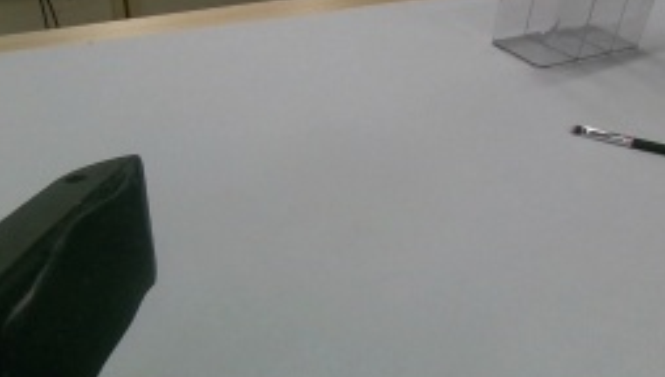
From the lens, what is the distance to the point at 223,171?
294 millimetres

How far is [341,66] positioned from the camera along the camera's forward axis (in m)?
0.402

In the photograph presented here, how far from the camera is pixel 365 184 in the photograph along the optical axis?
291 millimetres

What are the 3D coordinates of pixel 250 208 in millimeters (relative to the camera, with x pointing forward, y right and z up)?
(272, -39, -9)

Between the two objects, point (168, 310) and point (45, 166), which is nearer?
point (168, 310)

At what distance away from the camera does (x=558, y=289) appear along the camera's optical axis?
23.9cm

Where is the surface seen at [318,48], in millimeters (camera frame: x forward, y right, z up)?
(425, -11, 107)

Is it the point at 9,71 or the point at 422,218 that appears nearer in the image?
the point at 422,218

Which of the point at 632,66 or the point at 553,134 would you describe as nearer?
the point at 553,134

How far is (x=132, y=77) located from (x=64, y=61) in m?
0.053

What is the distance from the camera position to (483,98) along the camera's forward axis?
375 millimetres

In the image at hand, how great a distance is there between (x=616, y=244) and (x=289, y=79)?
0.225m

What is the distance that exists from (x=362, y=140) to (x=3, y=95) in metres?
0.216

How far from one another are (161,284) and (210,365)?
4.4 centimetres

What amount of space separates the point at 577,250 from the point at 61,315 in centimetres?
23.8

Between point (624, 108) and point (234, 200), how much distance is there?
273 millimetres

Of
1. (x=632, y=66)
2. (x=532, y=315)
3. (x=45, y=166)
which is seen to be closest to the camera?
(x=532, y=315)

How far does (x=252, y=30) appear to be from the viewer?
44.7 cm

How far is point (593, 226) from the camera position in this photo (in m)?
0.273

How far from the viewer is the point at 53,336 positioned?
0.068m

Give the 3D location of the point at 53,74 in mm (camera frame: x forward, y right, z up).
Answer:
(365, -178, 73)

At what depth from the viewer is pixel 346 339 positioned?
21.4cm

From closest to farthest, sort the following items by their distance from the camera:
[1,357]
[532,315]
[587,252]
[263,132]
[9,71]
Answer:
1. [1,357]
2. [532,315]
3. [587,252]
4. [263,132]
5. [9,71]
